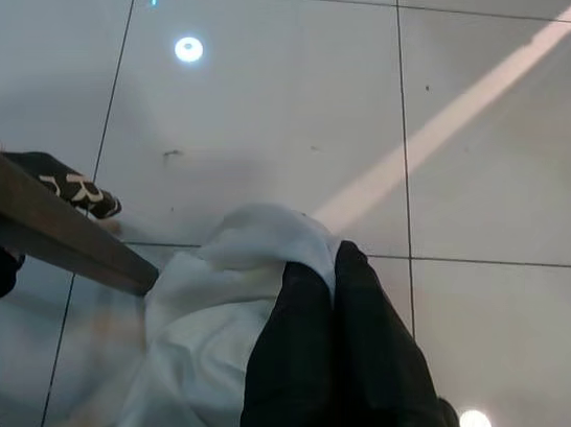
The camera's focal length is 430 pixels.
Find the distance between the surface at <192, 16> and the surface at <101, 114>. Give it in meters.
About 0.270 meters apart.
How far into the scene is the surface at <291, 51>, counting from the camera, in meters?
Around 0.834 meters.
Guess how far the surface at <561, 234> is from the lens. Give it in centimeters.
The camera is 77.5 centimeters from the surface at <561, 234>.
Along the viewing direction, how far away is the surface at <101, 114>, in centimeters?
About 76.8 centimeters from the camera.
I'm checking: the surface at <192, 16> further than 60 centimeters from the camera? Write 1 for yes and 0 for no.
1
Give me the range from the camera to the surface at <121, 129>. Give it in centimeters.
Maybe 76.1 centimeters.
